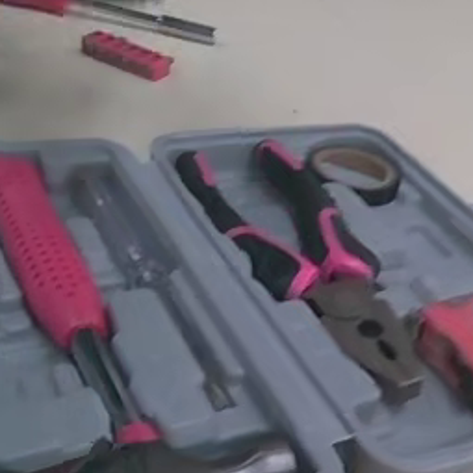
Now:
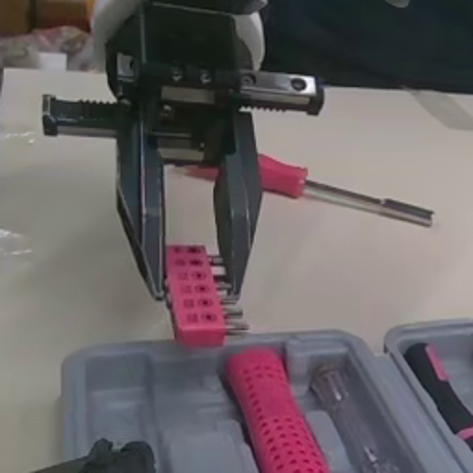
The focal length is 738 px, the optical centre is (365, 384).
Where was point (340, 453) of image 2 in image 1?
[101, 254]
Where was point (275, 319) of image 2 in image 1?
[29, 130]
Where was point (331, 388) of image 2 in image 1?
[91, 194]
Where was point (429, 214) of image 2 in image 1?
[211, 31]
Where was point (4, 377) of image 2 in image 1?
out of view
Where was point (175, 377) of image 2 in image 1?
out of view
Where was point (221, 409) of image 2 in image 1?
out of view
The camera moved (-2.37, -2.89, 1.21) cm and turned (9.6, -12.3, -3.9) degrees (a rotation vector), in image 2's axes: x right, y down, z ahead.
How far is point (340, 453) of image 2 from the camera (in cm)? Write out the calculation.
Match in image 1: (101, 254)
Lens distortion: small
With the camera's turn undone = (101, 254) rotated by (-9.6, 12.3, 3.9) degrees = (277, 371)
Parallax in y = 371 - 453 = -82 px
Pixels from centre = 371 - 384 = -13 px
Depth = (focal length * move down - pixels from centre * move ahead) / parallax = (738 * (-2.89) - (-13) * 1.21) / (-82) = (-2132.82 - (-15.73)) / (-82) = -2117.09 / (-82) = 25.8 cm
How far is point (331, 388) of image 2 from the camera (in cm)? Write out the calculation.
Match in image 1: (91, 194)
Lens distortion: small
With the camera's turn undone = (91, 194) rotated by (-9.6, 12.3, 3.9) degrees = (274, 317)
Parallax in y = 317 - 388 = -71 px
Pixels from centre = 317 - 384 = -67 px
Depth = (focal length * move down - pixels from centre * move ahead) / parallax = (738 * (-2.89) - (-67) * 1.21) / (-71) = (-2132.82 - (-81.07)) / (-71) = -2051.75 / (-71) = 28.9 cm
